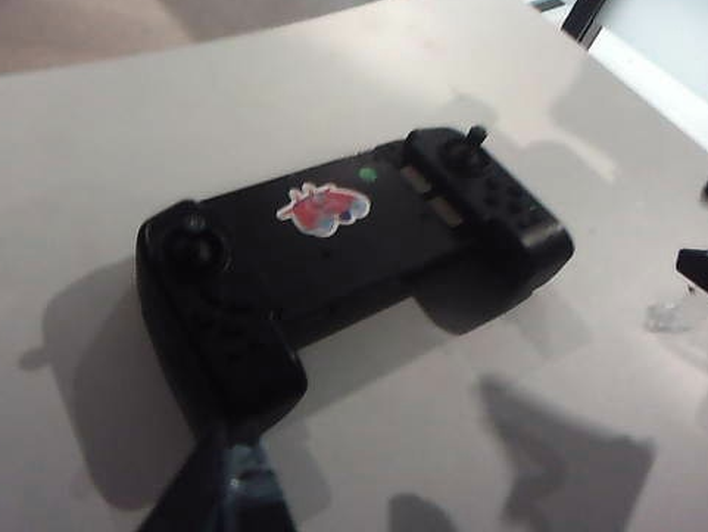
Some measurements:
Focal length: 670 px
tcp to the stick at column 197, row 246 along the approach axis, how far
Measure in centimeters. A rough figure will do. 18 cm.
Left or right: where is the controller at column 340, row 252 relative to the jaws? Right.
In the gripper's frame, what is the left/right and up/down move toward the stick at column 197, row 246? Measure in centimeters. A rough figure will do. 4 cm left, 9 cm down.
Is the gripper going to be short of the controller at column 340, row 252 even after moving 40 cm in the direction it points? Nope.
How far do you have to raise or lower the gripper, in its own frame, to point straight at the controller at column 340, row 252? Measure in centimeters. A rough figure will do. 11 cm down.
